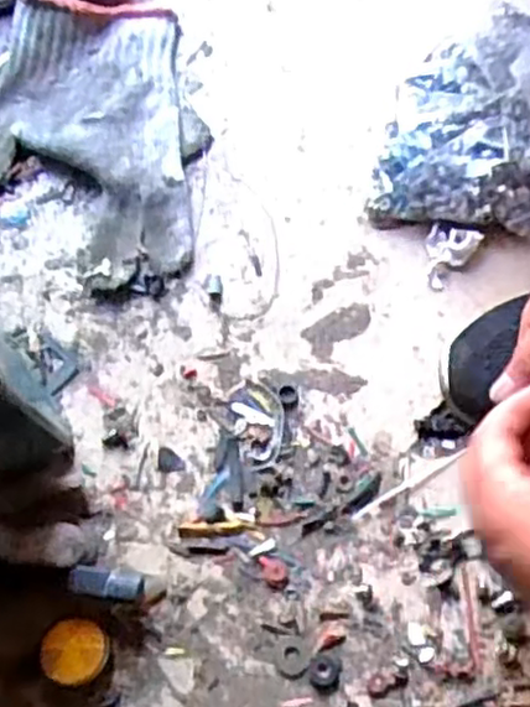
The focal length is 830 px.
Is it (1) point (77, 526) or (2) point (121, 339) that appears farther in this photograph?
(2) point (121, 339)

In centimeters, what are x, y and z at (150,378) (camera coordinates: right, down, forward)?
(-7.1, 1.5, 51.2)

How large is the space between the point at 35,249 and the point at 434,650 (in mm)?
343

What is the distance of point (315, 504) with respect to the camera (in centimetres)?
49.1

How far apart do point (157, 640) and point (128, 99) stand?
1.117 ft

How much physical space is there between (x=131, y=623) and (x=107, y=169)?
27.7 centimetres

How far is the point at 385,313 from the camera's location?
1.722ft

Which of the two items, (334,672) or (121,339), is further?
(121,339)

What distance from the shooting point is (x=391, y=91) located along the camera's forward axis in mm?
552

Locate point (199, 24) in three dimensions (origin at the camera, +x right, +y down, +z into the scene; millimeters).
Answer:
(-45, -229, 577)

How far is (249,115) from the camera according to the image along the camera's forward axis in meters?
0.565

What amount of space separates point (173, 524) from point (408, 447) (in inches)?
5.76

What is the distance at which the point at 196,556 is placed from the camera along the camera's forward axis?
48.3cm

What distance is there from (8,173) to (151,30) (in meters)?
0.140

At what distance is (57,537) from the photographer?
45.9 cm

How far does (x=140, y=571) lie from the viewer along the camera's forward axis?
18.91 inches

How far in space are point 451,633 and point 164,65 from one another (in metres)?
0.405

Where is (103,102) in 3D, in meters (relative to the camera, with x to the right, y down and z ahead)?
(-0.106, -0.165, 0.544)

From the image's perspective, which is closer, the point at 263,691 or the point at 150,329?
the point at 263,691

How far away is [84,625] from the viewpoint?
469 mm

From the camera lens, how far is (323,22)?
0.596m
